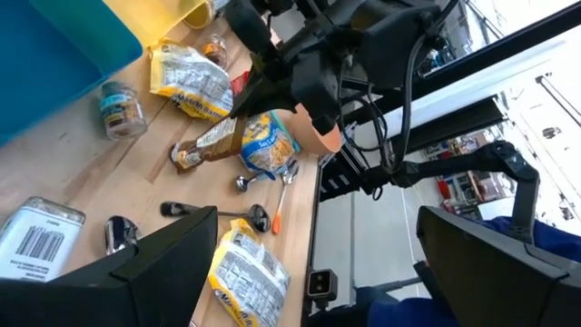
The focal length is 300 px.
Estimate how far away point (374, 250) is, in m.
2.776
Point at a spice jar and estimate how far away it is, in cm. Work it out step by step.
Position in the image: (120, 107)
Edges: (112, 82), (129, 137)
Apparent span = sqrt((129 - 112)^2 + (137 - 82)^2) = 58 px
Actual span ≈ 6.2 cm
Depth = focal length * actual span / apparent span = 300 * 6.2 / 58 = 32.1 cm
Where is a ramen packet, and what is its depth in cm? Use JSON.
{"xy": [191, 80], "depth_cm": 40.3}
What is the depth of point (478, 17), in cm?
379.0
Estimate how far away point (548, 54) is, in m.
3.165
